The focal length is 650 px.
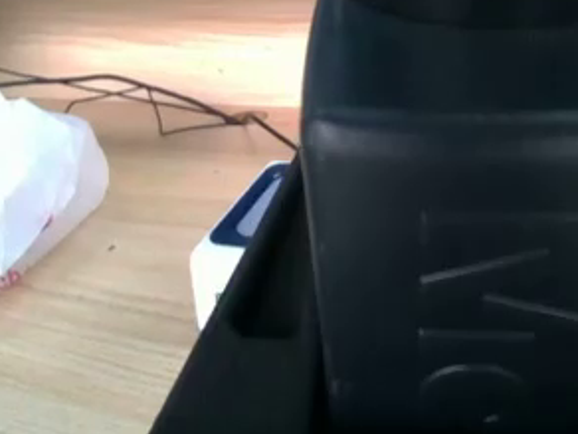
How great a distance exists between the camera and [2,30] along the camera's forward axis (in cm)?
80.2

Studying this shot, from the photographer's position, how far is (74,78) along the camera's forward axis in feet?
2.580

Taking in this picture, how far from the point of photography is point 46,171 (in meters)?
0.461

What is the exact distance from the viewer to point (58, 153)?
0.473 metres

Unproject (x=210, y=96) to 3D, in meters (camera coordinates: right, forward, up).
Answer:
(-0.085, 0.737, 0.136)

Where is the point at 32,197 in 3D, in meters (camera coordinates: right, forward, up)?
(-0.164, 0.453, 0.014)

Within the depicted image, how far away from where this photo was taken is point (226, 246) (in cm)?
34.4

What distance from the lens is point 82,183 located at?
0.481m

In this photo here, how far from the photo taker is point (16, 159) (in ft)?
1.562

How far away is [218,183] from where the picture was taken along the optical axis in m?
0.553
